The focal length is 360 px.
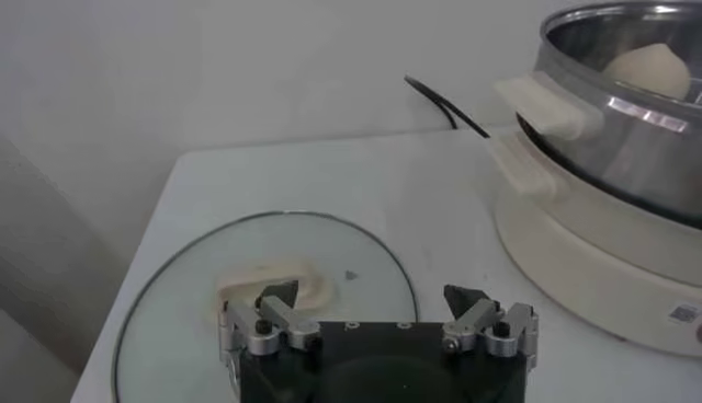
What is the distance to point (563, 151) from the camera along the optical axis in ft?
0.951

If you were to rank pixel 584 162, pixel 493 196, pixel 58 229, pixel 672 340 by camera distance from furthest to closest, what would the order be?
pixel 58 229 → pixel 493 196 → pixel 672 340 → pixel 584 162

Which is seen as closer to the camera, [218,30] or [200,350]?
[200,350]

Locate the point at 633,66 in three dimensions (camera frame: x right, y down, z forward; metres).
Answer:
(0.276, -0.134, 0.351)

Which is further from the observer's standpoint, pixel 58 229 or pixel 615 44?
pixel 58 229

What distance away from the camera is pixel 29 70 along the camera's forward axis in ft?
1.538

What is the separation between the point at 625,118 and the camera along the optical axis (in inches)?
9.45

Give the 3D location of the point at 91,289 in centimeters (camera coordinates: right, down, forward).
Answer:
(-53.6, 17.7, 73.2)

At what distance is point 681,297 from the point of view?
275 mm

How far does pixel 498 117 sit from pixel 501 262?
31.3 cm

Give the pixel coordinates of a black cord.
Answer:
(444,106)

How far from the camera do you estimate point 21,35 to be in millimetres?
444

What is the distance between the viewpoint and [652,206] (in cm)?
25.1

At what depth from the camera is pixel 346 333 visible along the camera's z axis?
15.7cm

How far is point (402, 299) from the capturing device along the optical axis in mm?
360

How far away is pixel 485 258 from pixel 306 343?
12.12 inches

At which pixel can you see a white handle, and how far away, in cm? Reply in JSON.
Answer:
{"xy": [316, 287], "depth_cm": 33.1}

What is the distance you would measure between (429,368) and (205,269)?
318 millimetres

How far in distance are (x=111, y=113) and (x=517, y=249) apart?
0.571 meters
